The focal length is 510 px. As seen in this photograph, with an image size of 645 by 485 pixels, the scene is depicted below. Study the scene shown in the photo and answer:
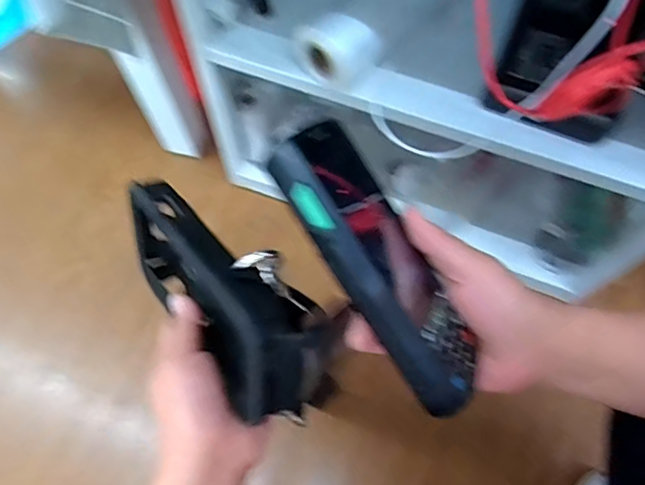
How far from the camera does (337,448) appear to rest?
666mm

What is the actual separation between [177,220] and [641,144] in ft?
1.438

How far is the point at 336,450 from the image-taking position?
0.665m

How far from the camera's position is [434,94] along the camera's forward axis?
20.45 inches

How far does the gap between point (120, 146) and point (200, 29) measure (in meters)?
0.378

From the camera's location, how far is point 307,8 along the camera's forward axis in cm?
60.8

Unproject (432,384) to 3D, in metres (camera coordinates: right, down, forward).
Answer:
(0.053, 0.068, 0.243)

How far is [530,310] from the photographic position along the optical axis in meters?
0.280

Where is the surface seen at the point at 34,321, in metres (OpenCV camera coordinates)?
(-0.404, 0.111, 0.712)

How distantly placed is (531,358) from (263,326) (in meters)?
0.153

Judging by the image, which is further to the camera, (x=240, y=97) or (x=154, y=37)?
(x=240, y=97)

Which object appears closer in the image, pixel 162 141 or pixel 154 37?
pixel 154 37

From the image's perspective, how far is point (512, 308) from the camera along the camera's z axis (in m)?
0.279

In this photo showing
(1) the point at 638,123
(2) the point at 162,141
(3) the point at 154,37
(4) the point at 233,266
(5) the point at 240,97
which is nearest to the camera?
(4) the point at 233,266

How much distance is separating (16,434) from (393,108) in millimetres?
618

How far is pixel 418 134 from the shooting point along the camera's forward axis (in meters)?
0.527

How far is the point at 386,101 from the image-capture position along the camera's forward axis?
519mm

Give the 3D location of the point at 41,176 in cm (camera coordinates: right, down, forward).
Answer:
(-45.0, -10.5, 81.5)

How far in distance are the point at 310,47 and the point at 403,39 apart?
0.159 meters

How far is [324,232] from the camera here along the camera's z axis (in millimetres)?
235

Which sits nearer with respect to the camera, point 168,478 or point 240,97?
point 168,478

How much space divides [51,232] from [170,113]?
262 mm

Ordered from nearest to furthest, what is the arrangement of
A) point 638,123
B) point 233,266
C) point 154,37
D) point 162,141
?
point 233,266 < point 638,123 < point 154,37 < point 162,141
